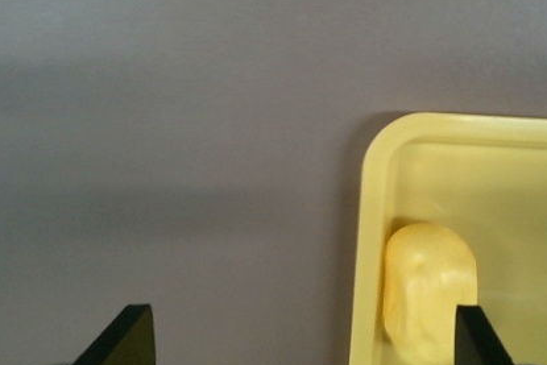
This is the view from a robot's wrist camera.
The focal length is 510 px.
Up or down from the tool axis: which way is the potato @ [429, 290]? Shift down.
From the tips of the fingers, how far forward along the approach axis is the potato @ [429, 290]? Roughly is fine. 14 cm along the approach axis.
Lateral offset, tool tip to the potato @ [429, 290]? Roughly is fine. Roughly 6 cm to the right.
